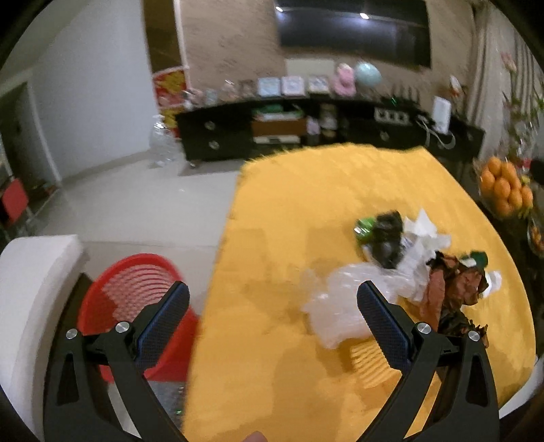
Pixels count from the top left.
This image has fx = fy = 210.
What depth does the camera see the spot at (270,46) at? A rough figure will do. Estimated at 1131 millimetres.
Tell me how far it is between the spot at (307,221) and the spot at (160,221). A rough figure will do. 942 millimetres or so.
For the spot at (180,285) and the spot at (270,71), whose distance to the camera is larger? It would be the spot at (270,71).
Along the viewing direction, how far away is the spot at (160,221)? A rough figure will do. Depth: 1012 millimetres.
Checking: how far is the spot at (432,176) from my camera right now? A rough figure will do. The depth is 421 millimetres.
Can you tell how far the spot at (307,221) is from the camera? A rough figure will do. That's 337 millimetres.
